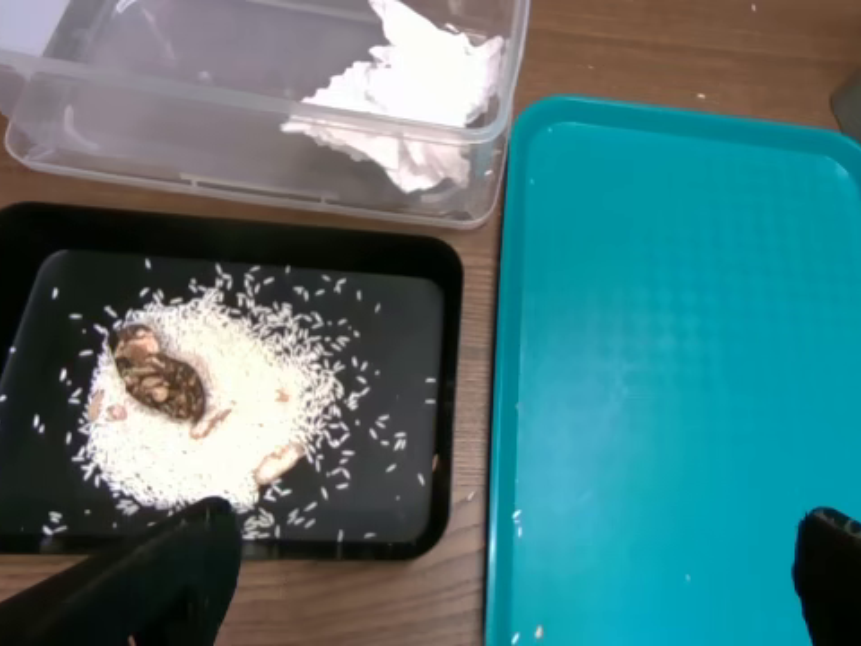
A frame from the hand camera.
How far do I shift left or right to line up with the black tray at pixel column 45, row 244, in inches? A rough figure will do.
Approximately 11 inches to the left.
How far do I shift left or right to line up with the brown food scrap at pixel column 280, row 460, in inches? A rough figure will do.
Approximately 5 inches to the left.
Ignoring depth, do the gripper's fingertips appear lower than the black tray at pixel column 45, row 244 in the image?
Yes.
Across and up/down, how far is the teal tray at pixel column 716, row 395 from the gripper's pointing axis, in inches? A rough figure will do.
Go 5 inches to the right and 6 inches down.
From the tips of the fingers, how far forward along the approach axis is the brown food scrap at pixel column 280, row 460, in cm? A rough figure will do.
19 centimetres in the pointing direction.
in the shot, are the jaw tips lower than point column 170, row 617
No.
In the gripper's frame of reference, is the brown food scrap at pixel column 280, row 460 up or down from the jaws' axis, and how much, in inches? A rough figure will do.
Move 6 inches down.
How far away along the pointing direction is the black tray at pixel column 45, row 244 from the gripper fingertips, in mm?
I'd say 261 millimetres.
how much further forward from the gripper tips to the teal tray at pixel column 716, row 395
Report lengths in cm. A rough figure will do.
Looks like 26 centimetres.
